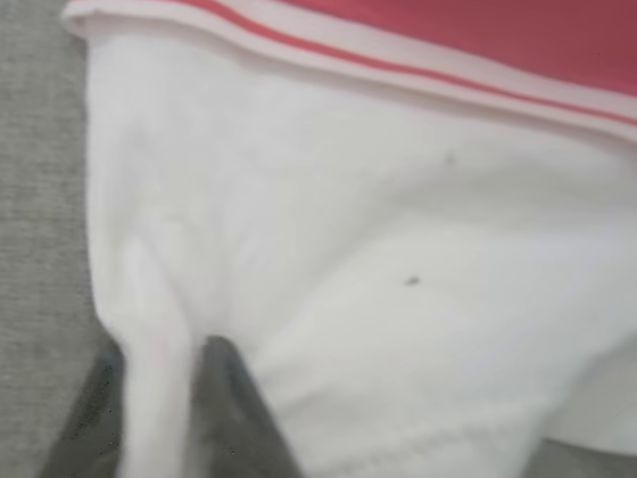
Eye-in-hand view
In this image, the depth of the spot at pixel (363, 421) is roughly 9.3 centimetres.
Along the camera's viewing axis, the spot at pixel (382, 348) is 10.0 centimetres out.
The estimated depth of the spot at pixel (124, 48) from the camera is 11.2 centimetres.
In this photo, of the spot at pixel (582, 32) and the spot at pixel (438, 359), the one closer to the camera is the spot at pixel (438, 359).
